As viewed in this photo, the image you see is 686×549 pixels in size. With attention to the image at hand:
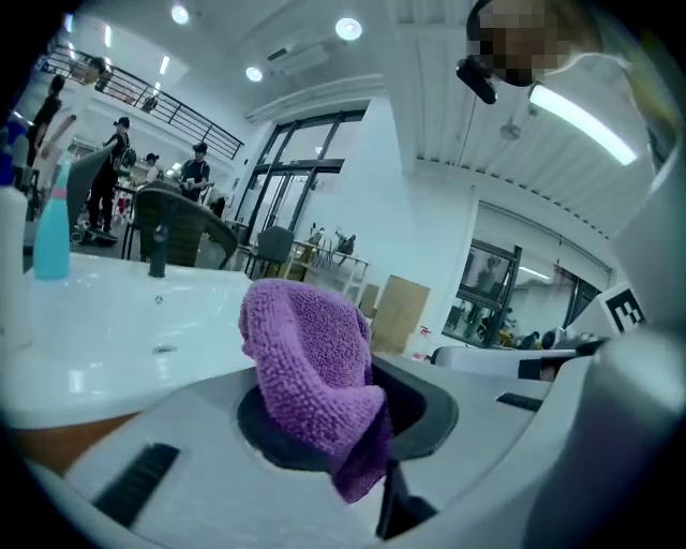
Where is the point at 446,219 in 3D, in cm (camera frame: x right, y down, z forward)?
(155.5, -77.9, 210.2)

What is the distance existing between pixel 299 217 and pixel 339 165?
1.431 metres

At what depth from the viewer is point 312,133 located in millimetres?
3647

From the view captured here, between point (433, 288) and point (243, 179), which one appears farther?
point (243, 179)

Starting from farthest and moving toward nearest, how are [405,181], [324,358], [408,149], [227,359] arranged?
1. [405,181]
2. [408,149]
3. [227,359]
4. [324,358]

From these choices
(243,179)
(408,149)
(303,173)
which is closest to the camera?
(408,149)

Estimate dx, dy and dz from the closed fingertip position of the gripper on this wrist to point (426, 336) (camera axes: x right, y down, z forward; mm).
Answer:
(937, 674, 1515)

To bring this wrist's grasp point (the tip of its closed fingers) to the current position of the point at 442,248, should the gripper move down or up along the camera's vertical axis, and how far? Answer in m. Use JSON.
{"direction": "up", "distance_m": 0.391}

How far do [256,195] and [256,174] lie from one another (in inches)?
34.17

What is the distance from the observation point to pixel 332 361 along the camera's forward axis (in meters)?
0.071

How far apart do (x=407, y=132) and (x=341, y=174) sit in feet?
4.999

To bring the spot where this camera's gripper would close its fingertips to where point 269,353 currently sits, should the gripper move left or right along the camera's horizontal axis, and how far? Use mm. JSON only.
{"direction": "left", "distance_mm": 38}

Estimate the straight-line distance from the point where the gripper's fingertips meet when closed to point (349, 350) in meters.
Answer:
0.038

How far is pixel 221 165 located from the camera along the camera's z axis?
3861mm

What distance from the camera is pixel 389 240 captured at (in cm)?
241.4

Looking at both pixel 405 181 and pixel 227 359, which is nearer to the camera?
pixel 227 359

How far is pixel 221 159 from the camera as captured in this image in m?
3.793

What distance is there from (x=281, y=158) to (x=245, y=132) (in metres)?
2.114

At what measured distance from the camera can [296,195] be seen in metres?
3.613

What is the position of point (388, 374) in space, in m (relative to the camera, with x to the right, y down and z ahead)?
(0.023, 0.051, 0.070)

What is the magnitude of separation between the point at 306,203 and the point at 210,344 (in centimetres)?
370.2

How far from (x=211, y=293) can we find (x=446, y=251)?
2550 millimetres

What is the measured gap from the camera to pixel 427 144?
1.832 meters

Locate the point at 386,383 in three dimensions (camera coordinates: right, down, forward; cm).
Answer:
(2.2, 5.6, 7.0)

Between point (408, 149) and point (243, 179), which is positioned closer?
point (408, 149)

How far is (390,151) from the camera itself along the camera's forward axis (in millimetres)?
2477

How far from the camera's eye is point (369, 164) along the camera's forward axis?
2628mm
